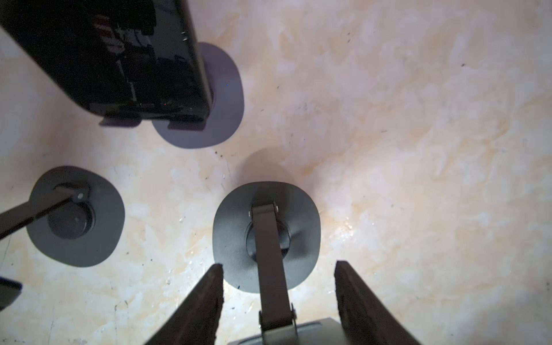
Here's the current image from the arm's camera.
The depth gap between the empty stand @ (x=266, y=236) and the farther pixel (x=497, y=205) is 6.1 centimeters.
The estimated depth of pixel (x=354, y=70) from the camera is 16.9 centimeters.
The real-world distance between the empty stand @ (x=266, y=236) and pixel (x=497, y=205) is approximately 22.3 centimeters.
